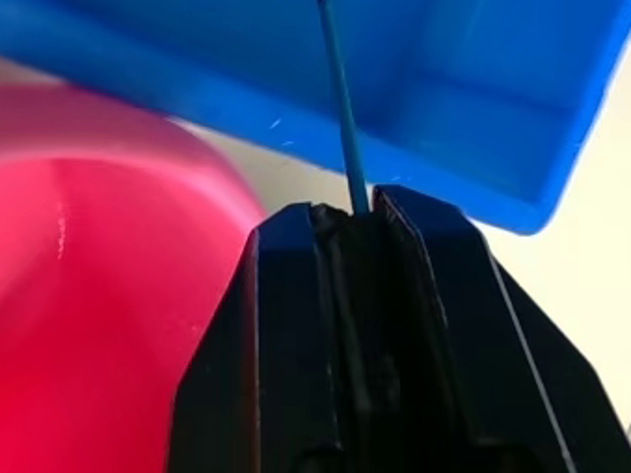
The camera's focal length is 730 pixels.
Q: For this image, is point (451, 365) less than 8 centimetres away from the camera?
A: yes
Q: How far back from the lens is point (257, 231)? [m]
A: 0.08 metres
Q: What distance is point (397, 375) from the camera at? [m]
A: 0.07 metres
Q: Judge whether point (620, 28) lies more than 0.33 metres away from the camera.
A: no
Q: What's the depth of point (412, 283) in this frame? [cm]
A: 7 centimetres
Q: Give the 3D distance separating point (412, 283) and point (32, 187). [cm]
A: 13 centimetres
